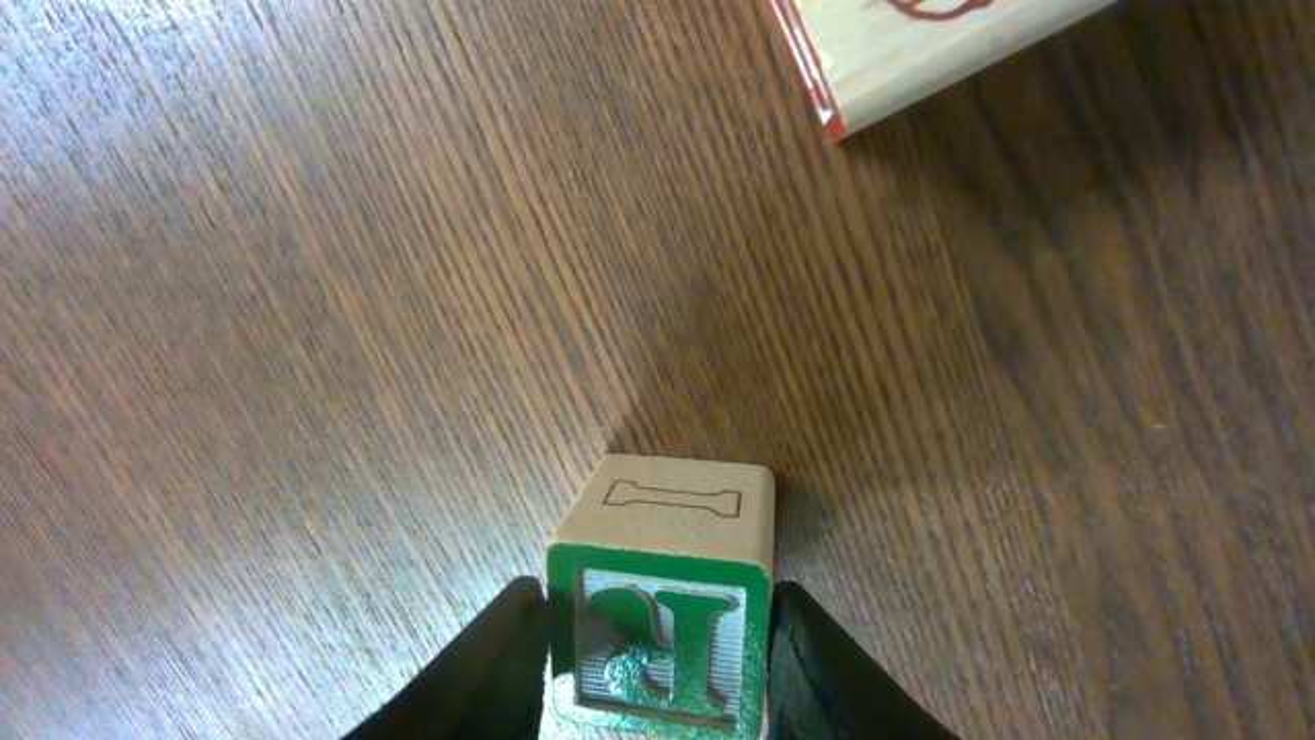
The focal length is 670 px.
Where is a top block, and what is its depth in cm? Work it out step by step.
Pixel: (660, 551)
Edge pixels: (549, 589), (769, 602)
Size in the image = sqrt((769 - 549)^2 + (602 - 589)^2) = 220 px
Physical size ≈ 2.9 cm
Distance from the camera = focal length * physical size / size in the image = 670 * 2.9 / 220 = 8.8 cm
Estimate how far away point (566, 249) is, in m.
0.109
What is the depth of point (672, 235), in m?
0.105
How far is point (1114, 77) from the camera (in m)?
0.088
